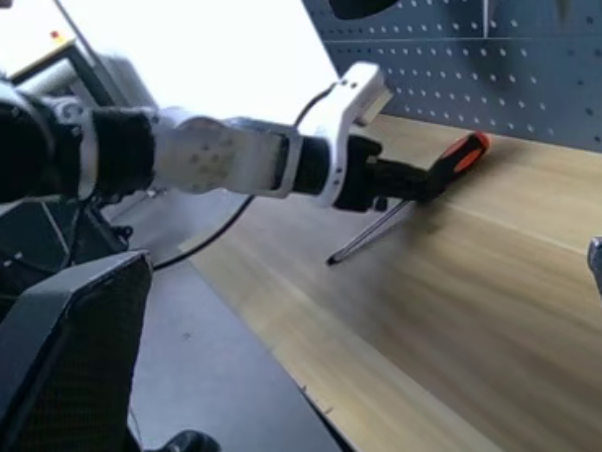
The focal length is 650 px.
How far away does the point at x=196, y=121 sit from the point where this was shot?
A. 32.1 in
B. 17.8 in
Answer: B
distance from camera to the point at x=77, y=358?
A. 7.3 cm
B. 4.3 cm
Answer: A
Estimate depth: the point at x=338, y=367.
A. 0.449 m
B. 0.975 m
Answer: A
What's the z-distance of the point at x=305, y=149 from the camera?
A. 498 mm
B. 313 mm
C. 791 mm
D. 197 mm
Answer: A
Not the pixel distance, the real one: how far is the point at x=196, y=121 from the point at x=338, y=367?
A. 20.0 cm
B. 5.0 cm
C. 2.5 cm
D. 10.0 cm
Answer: A
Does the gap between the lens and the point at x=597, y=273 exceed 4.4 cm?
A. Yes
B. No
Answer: A
